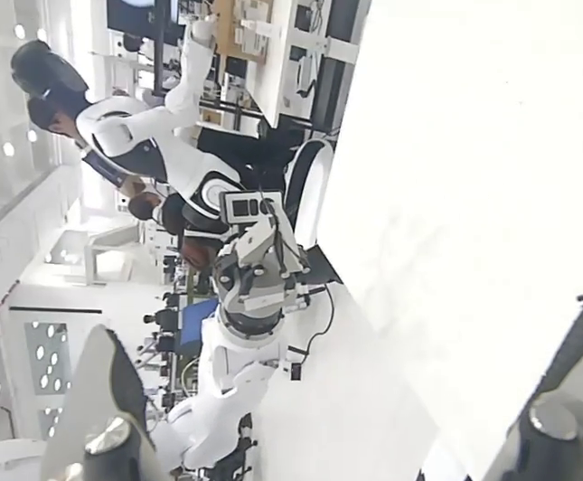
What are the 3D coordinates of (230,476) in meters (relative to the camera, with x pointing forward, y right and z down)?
(4.075, -0.620, 2.525)

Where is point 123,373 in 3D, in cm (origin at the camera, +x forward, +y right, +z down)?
(10.1, -4.0, 3.3)

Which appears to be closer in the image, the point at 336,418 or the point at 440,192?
the point at 440,192

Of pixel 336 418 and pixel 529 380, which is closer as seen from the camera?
pixel 529 380

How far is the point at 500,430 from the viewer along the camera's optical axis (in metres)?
0.273

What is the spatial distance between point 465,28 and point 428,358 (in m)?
0.308

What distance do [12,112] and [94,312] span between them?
263.3 cm

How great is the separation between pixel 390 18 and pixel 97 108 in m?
1.473

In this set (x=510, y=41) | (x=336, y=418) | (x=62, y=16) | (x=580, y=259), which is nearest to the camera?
(x=580, y=259)

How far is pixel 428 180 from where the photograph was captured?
0.423 meters

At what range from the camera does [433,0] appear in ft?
1.506

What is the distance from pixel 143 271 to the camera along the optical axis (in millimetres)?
5673

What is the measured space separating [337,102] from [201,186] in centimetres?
102.3

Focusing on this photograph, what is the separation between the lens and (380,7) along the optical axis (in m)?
0.591

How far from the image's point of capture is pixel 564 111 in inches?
10.76

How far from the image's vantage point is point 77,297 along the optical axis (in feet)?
18.017

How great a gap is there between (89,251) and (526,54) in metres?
5.899

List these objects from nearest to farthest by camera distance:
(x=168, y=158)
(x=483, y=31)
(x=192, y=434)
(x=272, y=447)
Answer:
(x=483, y=31) → (x=192, y=434) → (x=168, y=158) → (x=272, y=447)

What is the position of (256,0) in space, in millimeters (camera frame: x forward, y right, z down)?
(1701, -104, -870)

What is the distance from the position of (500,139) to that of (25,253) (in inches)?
248.42

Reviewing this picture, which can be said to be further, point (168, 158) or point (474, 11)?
point (168, 158)

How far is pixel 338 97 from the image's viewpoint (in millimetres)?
2433

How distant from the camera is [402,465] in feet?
5.198
